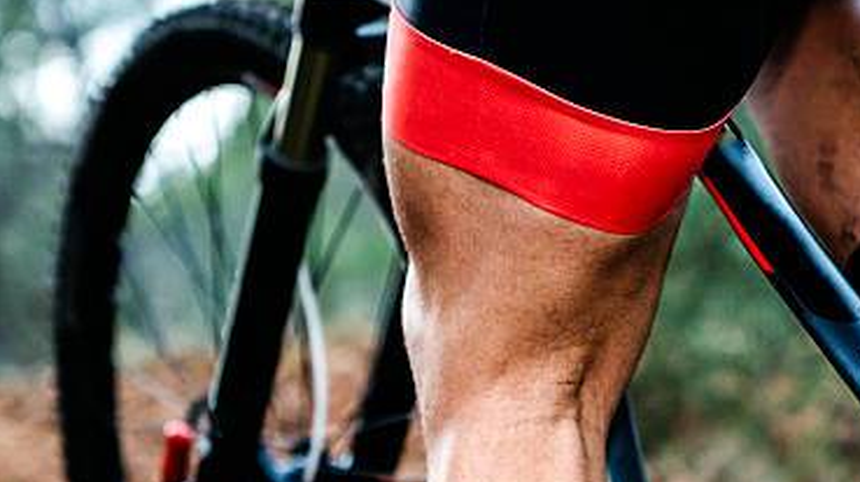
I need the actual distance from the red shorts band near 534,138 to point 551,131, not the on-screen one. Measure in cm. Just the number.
0.9

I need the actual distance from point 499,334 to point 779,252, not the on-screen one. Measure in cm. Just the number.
19.8

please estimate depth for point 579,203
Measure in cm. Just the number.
107.2

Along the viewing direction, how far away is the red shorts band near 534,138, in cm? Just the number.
106.1

